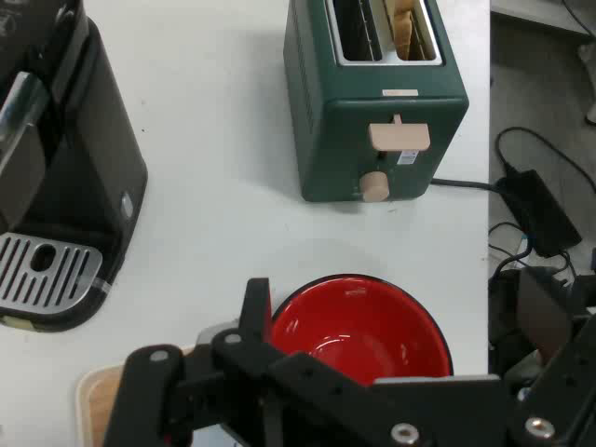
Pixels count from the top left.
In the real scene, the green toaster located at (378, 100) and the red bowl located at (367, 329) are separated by 20 cm, point to point.
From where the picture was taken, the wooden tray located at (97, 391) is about 46 cm away.
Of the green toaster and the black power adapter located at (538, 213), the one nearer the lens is the green toaster.
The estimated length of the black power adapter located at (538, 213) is 23 cm.
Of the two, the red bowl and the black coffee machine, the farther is the red bowl.
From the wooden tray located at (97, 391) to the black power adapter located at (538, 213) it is 106 cm.
